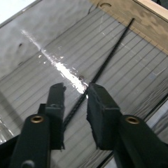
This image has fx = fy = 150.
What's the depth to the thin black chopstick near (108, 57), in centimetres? 22.1
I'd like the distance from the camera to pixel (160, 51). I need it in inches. 9.1
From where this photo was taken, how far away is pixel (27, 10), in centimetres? 15.5
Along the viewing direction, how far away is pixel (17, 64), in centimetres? 20.3
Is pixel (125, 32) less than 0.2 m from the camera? Nope.
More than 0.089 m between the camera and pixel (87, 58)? Yep.
